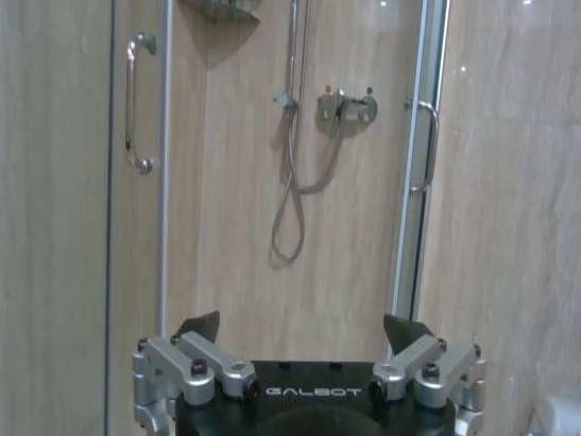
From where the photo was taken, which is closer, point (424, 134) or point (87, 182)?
point (87, 182)

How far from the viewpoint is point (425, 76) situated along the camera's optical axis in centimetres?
77.6

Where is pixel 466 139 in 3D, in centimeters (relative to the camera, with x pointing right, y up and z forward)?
(55.4, 18.5, 108.6)

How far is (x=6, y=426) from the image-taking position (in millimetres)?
726

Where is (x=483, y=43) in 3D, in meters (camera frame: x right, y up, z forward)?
(0.592, 0.401, 1.052)

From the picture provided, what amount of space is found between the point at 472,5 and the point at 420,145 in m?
0.533

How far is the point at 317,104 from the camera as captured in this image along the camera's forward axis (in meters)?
1.220

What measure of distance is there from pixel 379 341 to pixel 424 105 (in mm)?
653

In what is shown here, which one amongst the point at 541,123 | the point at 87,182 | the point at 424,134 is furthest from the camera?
the point at 541,123

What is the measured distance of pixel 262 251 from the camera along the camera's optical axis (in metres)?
1.292

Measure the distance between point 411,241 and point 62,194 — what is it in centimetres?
78.0

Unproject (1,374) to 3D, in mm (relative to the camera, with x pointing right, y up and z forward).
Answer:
(-586, -239, 698)

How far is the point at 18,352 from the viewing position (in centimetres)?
75.3

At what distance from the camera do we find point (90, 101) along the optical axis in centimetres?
67.9

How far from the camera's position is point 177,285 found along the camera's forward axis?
49.75 inches

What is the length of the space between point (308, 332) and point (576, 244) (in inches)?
33.05

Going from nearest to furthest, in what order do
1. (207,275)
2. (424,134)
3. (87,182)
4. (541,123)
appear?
(87,182), (424,134), (541,123), (207,275)

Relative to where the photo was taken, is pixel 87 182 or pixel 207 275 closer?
pixel 87 182

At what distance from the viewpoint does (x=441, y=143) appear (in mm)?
1089

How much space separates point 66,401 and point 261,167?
78.5cm

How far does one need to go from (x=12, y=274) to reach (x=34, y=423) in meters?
0.280

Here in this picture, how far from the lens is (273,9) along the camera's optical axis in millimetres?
1247

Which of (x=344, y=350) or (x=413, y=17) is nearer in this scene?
(x=413, y=17)
